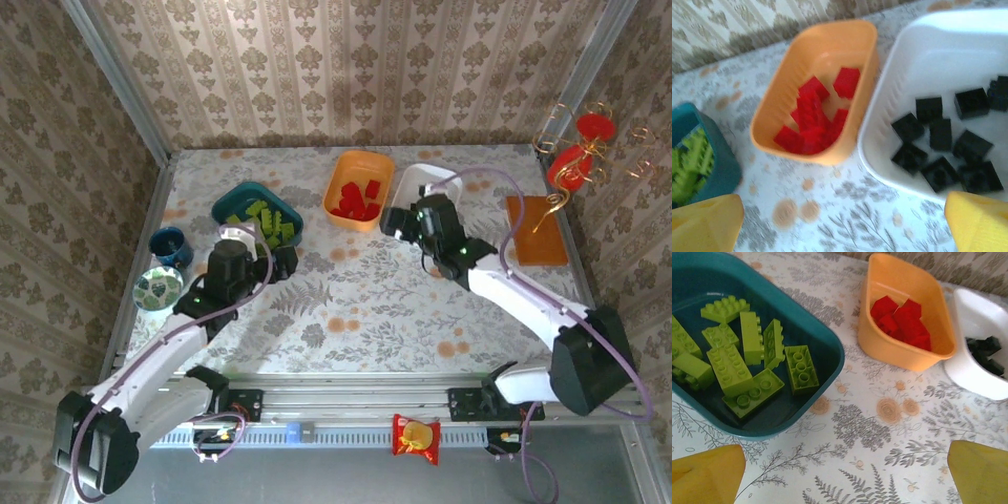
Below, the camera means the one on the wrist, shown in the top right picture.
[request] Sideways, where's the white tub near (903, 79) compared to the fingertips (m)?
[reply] right by 0.096 m
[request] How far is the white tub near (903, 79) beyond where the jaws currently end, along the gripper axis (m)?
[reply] about 0.245 m
